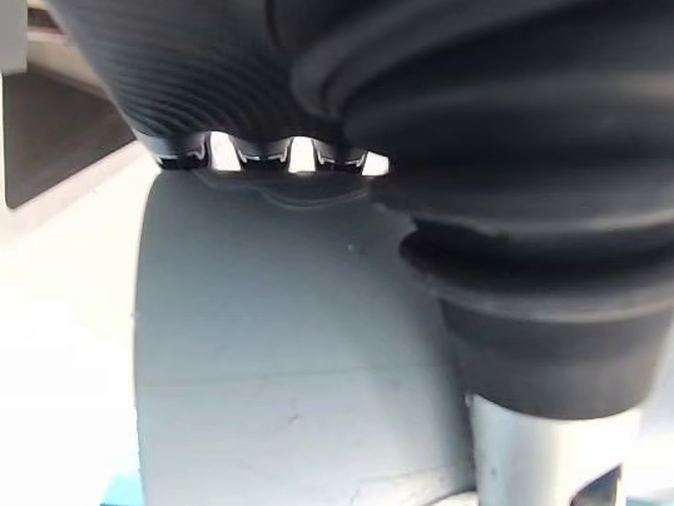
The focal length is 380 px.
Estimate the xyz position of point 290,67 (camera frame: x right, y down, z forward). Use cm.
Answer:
(-0.7, -2.9, 6.3)

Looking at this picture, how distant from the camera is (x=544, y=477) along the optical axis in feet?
0.214

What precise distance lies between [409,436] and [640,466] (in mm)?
61

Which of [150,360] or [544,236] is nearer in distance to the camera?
[544,236]

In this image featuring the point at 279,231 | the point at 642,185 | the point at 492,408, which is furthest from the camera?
the point at 279,231

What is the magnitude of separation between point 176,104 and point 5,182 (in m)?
0.223

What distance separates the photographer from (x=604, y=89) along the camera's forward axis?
0.042 meters

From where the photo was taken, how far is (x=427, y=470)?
0.078 meters

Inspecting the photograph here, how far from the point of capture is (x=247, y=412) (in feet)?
0.241

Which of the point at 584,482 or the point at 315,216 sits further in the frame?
the point at 315,216

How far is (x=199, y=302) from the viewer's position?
3.11 inches

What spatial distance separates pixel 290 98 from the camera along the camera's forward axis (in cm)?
7.4

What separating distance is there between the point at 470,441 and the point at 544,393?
27 mm

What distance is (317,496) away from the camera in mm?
74

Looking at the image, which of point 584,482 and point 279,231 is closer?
point 584,482

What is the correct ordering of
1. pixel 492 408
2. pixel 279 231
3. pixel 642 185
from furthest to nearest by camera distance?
pixel 279 231
pixel 492 408
pixel 642 185

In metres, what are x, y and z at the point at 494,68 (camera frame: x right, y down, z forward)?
(0.019, -0.022, 0.045)

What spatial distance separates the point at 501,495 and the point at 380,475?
0.025m

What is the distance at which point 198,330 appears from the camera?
0.251 ft

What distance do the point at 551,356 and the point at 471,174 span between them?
0.032m

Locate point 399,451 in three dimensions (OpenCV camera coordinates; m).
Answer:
(0.013, 0.042, 0.077)

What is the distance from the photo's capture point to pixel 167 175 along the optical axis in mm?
99

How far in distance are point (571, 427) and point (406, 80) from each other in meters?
0.062
